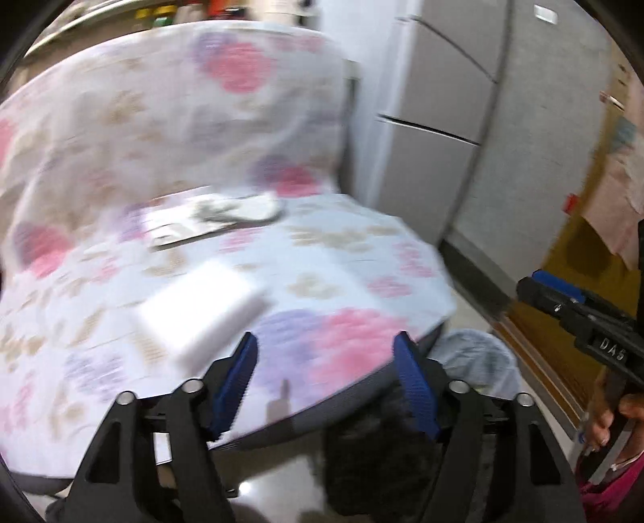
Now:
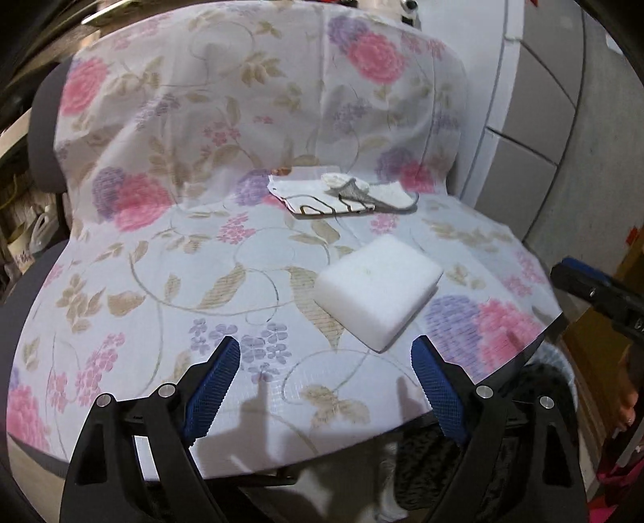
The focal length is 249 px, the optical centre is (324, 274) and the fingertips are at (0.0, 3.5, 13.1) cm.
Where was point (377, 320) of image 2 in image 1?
[173, 349]
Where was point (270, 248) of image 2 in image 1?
[127, 284]
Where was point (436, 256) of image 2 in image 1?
[281, 268]
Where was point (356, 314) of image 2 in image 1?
[161, 343]
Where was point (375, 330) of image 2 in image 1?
[173, 357]
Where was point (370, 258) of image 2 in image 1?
[181, 287]
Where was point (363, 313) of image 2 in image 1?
[164, 343]
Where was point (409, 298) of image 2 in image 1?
[210, 324]
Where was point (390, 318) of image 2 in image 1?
[185, 346]
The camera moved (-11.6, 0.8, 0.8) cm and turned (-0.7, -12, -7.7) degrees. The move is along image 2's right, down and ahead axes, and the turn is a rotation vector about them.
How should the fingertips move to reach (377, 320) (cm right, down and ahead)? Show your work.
In image 1: (173, 349)
Lens distortion: too large to triangulate
Depth ≈ 15.8 cm
Right of the camera ≈ 3.5 cm
Down from the camera ≈ 3.0 cm
Offset = (right, down, depth) - fingertips = (3.5, 3.0, 15.8) - (0.0, 3.5, 13.1) = (3.5, -0.5, 2.7) cm
Between the fingers? no
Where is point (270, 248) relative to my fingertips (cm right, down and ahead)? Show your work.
In image 1: (127, 284)
Lens distortion: too large to triangulate
Depth ≈ 24.2 cm
Right of the camera = (x - centre x) · depth / focal length = (270 - 324) · 24.2 / 249 = -5.2 cm
Down from the camera = (y - centre y) · depth / focal length = (248 - 274) · 24.2 / 249 = -2.5 cm
Offset = (right, down, depth) - fingertips = (-5.2, -2.5, 24.2) - (0.0, 3.5, 13.1) = (-5.2, -6.0, 11.1) cm
Between the fingers? no
